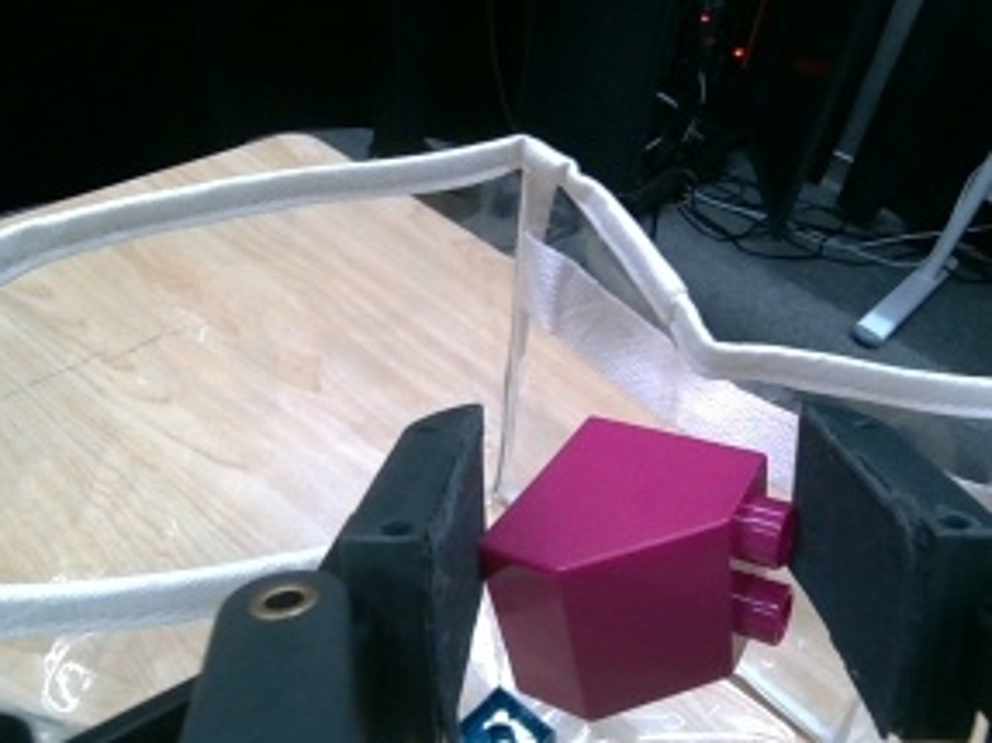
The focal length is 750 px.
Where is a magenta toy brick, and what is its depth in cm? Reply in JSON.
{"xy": [623, 540], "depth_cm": 9.1}
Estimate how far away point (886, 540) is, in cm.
7.7
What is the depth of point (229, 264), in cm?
48.0
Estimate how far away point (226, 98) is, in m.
1.39
